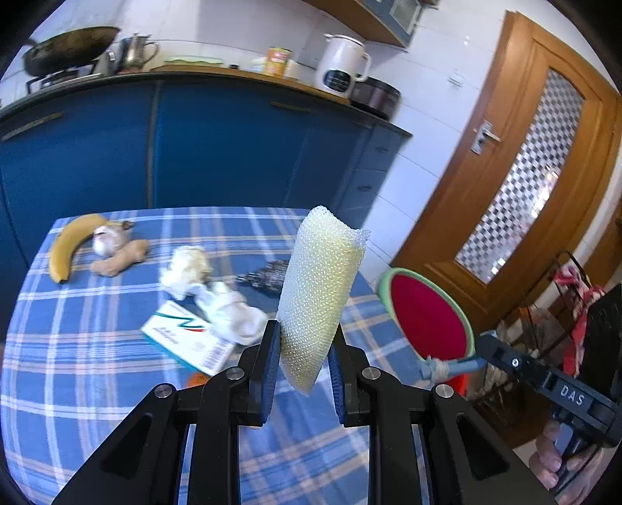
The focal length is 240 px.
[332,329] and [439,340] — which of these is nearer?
[332,329]

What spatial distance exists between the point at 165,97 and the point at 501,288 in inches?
61.54

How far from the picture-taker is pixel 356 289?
0.363 m

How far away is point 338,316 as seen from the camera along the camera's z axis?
94 millimetres

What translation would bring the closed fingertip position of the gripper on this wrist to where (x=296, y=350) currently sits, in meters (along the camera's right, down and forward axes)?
(-0.004, 0.004, -0.028)

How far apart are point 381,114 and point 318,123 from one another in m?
0.618

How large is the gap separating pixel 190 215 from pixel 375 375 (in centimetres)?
39.6

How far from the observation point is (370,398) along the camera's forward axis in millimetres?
70

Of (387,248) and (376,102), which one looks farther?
(387,248)

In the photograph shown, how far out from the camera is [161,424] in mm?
46

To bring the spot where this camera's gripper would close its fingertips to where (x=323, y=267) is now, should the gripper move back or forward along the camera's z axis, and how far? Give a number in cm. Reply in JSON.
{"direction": "back", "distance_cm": 4.4}

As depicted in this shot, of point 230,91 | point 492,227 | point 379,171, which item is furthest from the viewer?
point 379,171

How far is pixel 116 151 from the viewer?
0.335 metres

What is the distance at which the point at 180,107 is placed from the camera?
37.7cm

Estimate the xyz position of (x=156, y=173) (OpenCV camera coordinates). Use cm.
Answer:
(-34.1, -21.0, 44.3)

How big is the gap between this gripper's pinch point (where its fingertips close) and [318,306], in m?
0.044

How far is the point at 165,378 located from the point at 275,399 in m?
0.110

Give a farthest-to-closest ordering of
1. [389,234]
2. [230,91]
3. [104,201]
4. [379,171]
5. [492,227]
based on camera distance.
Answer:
[389,234]
[379,171]
[492,227]
[230,91]
[104,201]

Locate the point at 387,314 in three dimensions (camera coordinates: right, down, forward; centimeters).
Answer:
(12.3, 7.4, 34.4)

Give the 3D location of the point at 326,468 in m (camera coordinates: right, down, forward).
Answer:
(0.019, 0.188, 0.162)

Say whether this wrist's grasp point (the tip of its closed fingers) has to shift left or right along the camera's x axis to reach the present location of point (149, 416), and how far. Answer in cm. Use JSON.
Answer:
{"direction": "left", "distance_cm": 4.6}

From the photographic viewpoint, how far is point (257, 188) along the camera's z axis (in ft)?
2.332

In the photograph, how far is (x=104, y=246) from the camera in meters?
0.239

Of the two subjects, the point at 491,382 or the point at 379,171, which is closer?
the point at 491,382

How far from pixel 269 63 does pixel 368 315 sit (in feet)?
2.501

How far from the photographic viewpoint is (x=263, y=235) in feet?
1.295

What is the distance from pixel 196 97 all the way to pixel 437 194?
45.12 inches
